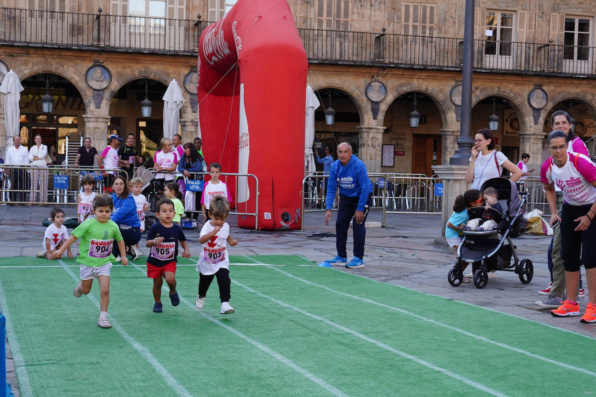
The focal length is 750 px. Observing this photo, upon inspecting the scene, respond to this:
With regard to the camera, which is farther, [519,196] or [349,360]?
[519,196]

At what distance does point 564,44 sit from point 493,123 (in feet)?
12.9

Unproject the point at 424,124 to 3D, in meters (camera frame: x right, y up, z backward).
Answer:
(5.02, 2.94, -29.86)

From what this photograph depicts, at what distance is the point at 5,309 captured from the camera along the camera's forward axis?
616 cm

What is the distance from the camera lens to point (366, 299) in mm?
7206

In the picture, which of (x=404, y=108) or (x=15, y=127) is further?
(x=404, y=108)

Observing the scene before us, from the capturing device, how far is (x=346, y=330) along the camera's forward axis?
5797 millimetres

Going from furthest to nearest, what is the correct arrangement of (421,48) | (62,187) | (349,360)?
(421,48) → (62,187) → (349,360)

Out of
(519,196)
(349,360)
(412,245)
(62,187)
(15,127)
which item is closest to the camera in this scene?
(349,360)

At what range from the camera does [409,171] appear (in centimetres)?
2951

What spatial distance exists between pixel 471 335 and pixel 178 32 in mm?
20306

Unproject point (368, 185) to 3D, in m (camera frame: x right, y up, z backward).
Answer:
(0.87, 0.17, -9.28)

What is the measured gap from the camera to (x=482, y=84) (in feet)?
87.6

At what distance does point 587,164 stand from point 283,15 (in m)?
8.34

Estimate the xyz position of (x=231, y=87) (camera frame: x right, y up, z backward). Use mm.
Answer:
(-1421, 2375, -15985)

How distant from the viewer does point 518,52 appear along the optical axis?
88.3ft

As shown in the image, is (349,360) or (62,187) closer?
(349,360)

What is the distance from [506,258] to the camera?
8.23 m

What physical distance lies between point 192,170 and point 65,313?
7918 mm

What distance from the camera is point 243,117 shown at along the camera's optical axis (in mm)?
13106

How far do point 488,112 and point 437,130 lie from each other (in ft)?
7.19

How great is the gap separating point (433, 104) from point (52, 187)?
18466 millimetres

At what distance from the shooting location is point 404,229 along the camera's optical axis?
15.2m
